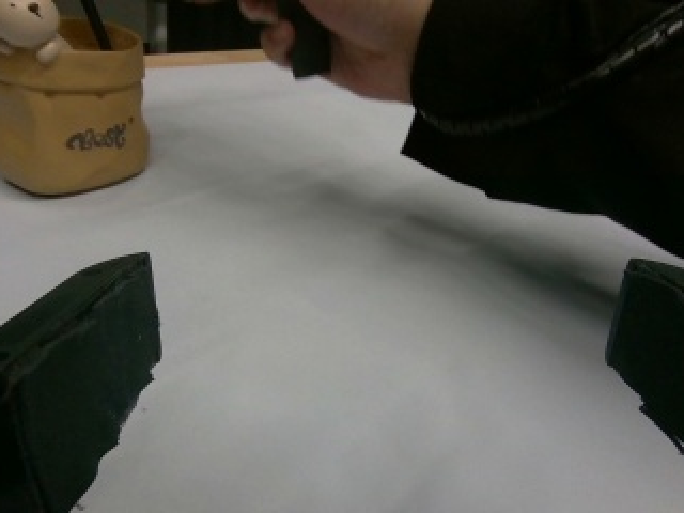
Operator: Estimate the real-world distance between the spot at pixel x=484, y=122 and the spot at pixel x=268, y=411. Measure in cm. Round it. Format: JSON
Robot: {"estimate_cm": 16}
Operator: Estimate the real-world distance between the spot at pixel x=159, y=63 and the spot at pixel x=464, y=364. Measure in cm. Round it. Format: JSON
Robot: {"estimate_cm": 47}
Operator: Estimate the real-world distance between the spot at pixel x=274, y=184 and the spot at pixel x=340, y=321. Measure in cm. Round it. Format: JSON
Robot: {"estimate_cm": 13}
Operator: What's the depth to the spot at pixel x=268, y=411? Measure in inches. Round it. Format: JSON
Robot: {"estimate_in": 7}
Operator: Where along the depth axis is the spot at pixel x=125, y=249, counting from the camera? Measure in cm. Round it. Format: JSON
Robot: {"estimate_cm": 24}
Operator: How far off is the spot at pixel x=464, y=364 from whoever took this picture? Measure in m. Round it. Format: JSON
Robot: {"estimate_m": 0.22}
